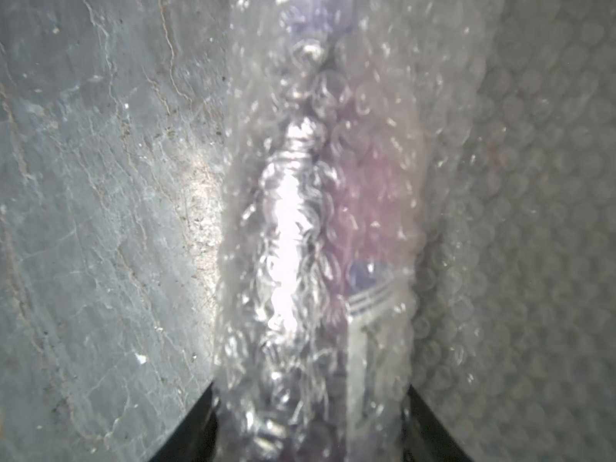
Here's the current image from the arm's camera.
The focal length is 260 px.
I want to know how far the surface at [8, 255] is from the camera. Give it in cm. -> 13.8 centimetres
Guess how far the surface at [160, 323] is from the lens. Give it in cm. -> 12.7 centimetres
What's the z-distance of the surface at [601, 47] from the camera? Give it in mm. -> 99 millimetres
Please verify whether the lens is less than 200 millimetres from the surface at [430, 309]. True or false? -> True
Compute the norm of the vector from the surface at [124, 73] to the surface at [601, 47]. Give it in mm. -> 208 millimetres
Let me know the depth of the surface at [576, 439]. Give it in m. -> 0.102 metres
